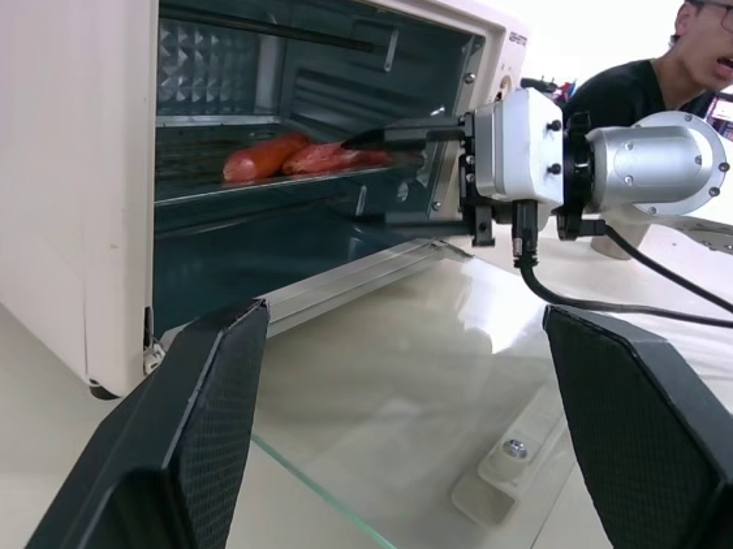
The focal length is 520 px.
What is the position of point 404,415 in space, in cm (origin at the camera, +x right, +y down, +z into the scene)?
(2.0, 7.6, 27.2)

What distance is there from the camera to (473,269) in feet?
1.506

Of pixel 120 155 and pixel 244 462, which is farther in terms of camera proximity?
pixel 120 155

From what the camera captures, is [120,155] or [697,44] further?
[697,44]

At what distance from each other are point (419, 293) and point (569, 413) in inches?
12.43

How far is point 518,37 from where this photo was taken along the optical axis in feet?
1.186

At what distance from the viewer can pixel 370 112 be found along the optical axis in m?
0.434

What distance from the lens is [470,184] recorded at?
0.283 meters

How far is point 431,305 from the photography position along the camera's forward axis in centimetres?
39.1

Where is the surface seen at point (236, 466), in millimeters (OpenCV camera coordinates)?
(-20, 29, 77)

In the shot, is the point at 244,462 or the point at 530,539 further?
the point at 530,539

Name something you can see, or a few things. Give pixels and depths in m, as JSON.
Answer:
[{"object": "sausage tray", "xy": [281, 182], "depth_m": 0.285}]

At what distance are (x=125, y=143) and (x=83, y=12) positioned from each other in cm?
3.8

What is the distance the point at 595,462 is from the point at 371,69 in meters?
0.391

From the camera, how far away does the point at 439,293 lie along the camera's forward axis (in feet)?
1.350

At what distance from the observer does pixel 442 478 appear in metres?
0.237

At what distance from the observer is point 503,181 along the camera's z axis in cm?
25.4

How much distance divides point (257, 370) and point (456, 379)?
23.2 centimetres
